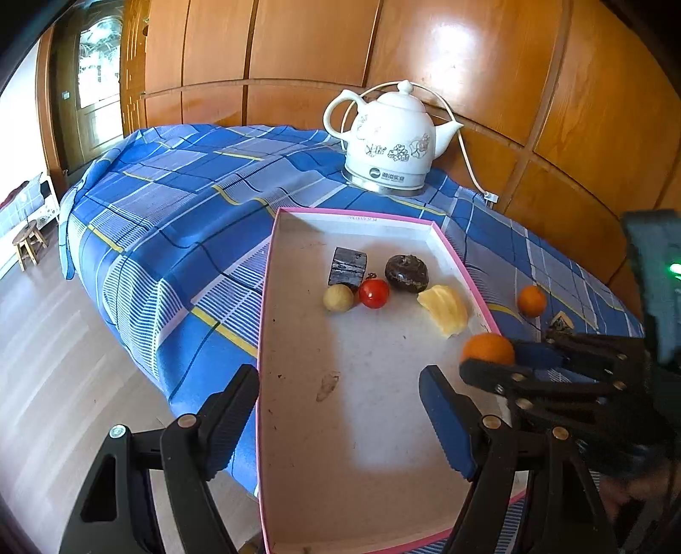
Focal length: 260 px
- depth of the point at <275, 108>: 58.6 cm
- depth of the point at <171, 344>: 17.8 cm
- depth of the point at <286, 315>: 20.9 cm
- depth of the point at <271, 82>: 52.9 cm
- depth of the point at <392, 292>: 24.4 cm
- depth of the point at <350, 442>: 14.9 cm
